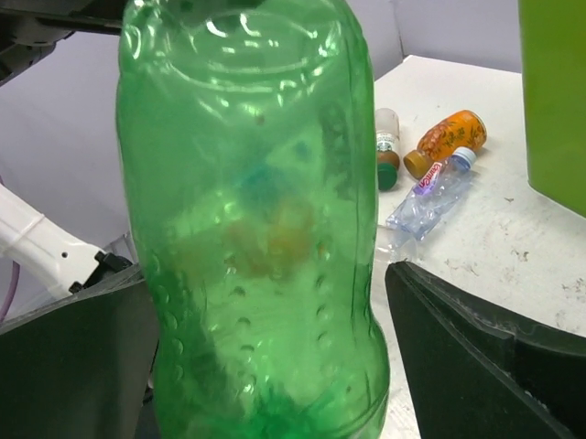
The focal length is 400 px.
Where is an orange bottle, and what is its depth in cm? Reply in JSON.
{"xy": [458, 132], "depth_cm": 57.1}
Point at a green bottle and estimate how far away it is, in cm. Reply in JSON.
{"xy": [245, 87], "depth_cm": 8.4}
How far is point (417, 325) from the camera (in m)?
0.118
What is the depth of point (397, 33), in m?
0.921
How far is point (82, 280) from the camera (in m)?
0.466
